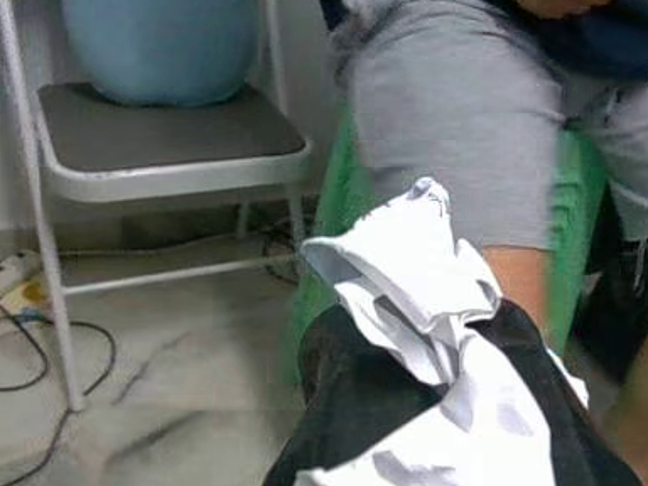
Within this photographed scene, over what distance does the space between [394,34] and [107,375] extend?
2.497ft

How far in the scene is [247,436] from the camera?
3.418ft

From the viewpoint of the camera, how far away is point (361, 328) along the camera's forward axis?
68 mm

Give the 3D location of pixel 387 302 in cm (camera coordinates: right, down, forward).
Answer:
(0.6, 0.6, 6.9)

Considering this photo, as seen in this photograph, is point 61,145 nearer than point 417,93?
No

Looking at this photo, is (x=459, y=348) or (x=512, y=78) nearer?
(x=459, y=348)

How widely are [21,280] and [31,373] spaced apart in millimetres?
231

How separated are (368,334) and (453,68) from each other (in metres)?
0.56

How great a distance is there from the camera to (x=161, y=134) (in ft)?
3.37

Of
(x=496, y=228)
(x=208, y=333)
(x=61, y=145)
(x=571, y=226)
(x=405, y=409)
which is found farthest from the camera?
(x=208, y=333)

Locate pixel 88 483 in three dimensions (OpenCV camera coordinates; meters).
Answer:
(-0.327, 0.336, 0.962)

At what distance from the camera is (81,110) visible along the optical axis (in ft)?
3.50

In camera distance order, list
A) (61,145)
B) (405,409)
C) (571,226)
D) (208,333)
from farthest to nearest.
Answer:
(208,333), (61,145), (571,226), (405,409)

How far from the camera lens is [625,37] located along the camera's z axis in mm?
646

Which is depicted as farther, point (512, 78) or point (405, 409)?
point (512, 78)

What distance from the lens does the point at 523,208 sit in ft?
1.83

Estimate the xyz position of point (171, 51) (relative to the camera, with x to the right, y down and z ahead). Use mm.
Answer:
(-229, -288, 1090)

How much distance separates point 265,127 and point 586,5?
0.58m

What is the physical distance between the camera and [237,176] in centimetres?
98.5

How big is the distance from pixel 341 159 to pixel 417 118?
0.32 meters

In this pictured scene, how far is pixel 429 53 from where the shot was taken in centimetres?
59.8

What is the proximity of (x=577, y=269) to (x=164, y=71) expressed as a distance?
680mm

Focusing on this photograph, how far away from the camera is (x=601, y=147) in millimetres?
741
